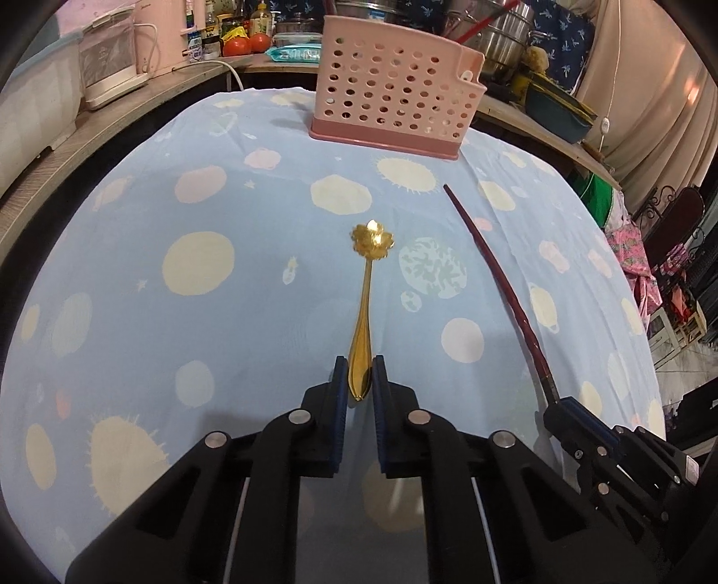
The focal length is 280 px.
The depth of the spot at pixel (x=295, y=147) is 247 mm.
Of the two, the spot at pixel (x=442, y=363) and the spot at pixel (x=356, y=133), the one nearest the camera is the spot at pixel (x=442, y=363).
The distance from the spot at pixel (x=325, y=223) to the spot at pixel (x=217, y=143) is 172 mm.
The spot at pixel (x=217, y=143) has a depth from the camera of 234 mm.
From the lens, the spot at pixel (x=314, y=218) is about 193 mm away.
Seen from the camera, of the spot at pixel (x=301, y=58) and the spot at pixel (x=325, y=223) the further one is the spot at pixel (x=301, y=58).
